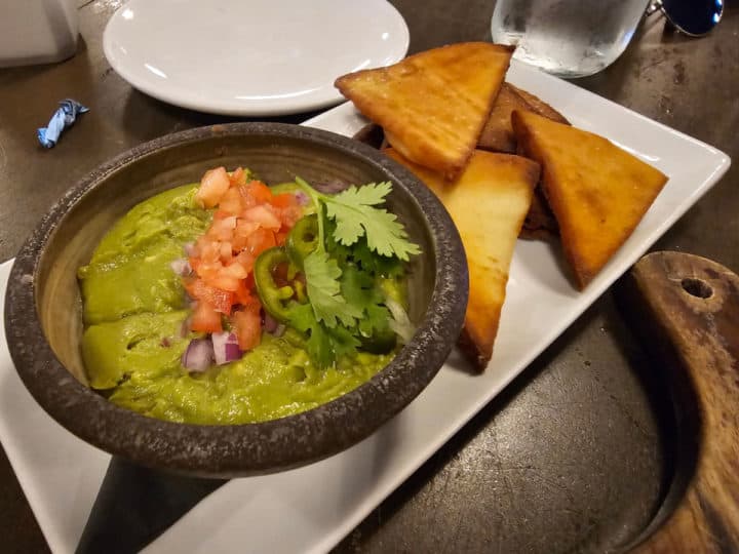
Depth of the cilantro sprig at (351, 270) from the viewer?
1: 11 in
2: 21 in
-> 1
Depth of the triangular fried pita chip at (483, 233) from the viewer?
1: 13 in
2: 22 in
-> 1
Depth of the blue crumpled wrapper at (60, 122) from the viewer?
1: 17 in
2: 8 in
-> 1
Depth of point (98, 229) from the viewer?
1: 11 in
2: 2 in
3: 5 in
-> 1
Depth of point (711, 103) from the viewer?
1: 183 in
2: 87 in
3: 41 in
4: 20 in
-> 4
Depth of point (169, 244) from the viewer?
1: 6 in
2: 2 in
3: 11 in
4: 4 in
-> 3
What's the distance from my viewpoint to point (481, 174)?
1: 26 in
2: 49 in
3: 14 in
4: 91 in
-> 3
